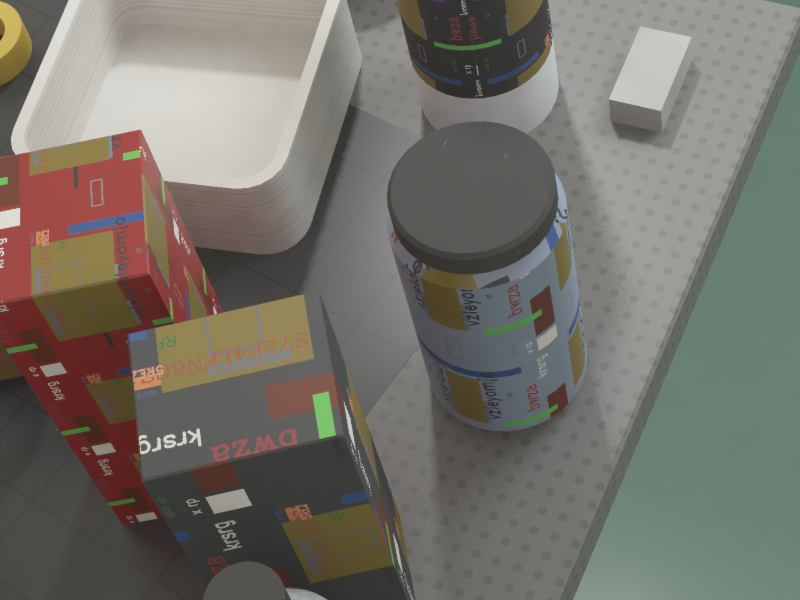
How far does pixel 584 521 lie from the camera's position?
0.834 metres

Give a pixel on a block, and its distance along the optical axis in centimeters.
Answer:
(650, 79), 94.3 centimeters

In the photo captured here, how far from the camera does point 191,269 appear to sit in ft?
2.610

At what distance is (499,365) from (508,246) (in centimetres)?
8.5

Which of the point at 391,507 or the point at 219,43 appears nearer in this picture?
the point at 391,507

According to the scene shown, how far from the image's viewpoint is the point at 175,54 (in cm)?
102.6

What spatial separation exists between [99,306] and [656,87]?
14.13 inches

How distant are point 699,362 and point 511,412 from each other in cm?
84.0

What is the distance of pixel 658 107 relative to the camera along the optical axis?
933 millimetres

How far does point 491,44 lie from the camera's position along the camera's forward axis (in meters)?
0.893

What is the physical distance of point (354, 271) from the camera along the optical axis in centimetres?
93.0

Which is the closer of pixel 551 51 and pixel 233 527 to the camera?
pixel 233 527

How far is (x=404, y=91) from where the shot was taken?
0.989 meters

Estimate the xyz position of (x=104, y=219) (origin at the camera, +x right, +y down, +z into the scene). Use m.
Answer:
(-0.118, -0.032, 0.717)

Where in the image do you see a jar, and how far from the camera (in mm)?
(489, 273), 752 mm

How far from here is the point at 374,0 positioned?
102.9 cm

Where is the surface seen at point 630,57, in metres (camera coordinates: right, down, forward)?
(0.123, -0.129, 0.953)

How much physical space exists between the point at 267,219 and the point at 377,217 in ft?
0.204

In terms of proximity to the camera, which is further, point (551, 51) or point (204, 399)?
point (551, 51)
